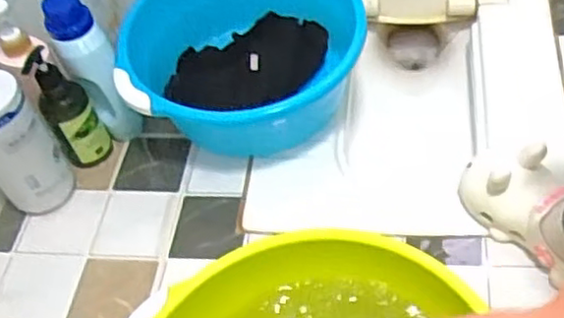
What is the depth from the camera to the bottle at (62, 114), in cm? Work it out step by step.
Edges: (32, 50), (100, 163)
Physical size across the view ~ 17.2 cm
Size in the image = sqrt((100 - 32)**2 + (163 - 50)**2) = 132 px
Focal length ~ 670 px
Distance from the camera = focal length * physical size / size in the image = 670 * 17.2 / 132 = 87.3 cm
